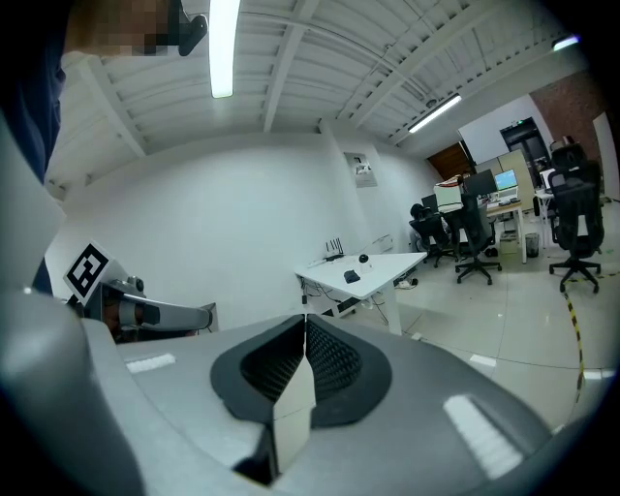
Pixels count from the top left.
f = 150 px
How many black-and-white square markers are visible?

One

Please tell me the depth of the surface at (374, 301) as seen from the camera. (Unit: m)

1.75

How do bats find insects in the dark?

Many bats use echolocation, making high-pitched calls and listening for the echoes.

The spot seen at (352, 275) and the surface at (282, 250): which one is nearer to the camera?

spot seen at (352, 275)

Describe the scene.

A gray gripper with black textured fingers fills the foreground of a bright room with white walls and a ribbed ceiling. A white table stands near the wall, with black office chairs and desks holding screens off to the right. Part of a person shows at the upper left.

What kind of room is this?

An office or workspace

